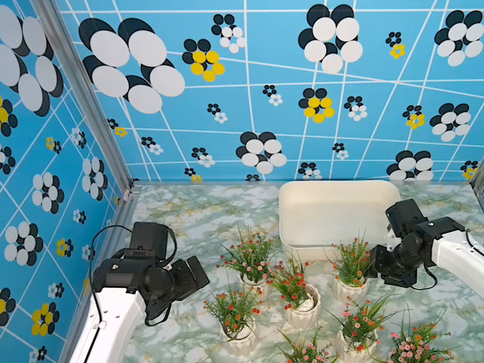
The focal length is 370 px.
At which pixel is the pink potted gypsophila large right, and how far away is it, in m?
(417, 359), 0.717 m
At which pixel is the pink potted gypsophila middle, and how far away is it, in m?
(358, 338), 0.788 m
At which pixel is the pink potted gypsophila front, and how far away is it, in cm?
(306, 361), 73.7 cm
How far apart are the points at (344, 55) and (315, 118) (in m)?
0.200
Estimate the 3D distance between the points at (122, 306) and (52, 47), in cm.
72.7
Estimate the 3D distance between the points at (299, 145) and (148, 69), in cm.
48.0
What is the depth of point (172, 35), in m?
0.898
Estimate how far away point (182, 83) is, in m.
1.000
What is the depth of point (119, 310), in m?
0.490
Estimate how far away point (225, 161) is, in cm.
121.5
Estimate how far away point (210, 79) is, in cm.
98.6
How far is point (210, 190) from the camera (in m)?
1.212
